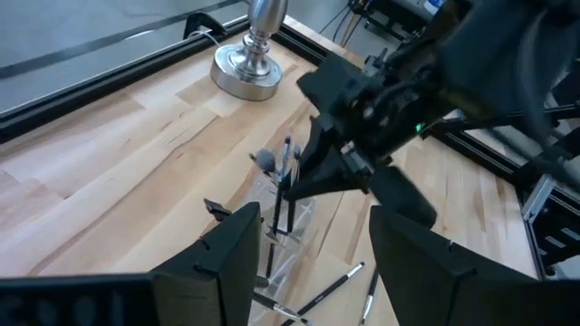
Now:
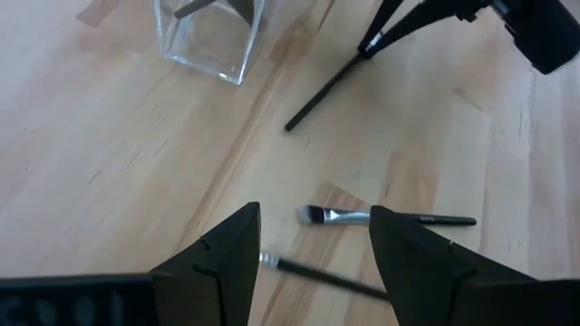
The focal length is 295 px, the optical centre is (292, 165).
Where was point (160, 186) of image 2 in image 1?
out of view
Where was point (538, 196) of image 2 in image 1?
out of view
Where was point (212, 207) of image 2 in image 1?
out of view
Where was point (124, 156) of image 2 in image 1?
out of view
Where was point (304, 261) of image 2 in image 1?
out of view
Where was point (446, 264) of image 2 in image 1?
on the gripper
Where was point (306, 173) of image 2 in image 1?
out of view
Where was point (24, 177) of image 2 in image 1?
out of view
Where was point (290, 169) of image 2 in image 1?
out of view
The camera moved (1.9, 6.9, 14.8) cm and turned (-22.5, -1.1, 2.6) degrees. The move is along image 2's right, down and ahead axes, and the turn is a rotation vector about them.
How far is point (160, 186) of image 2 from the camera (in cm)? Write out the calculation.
Match in image 1: out of view, so can't triangulate
Depth ~ 15.7 cm
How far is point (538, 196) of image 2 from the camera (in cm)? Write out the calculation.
Match in image 1: out of view, so can't triangulate
Depth ~ 25.1 cm
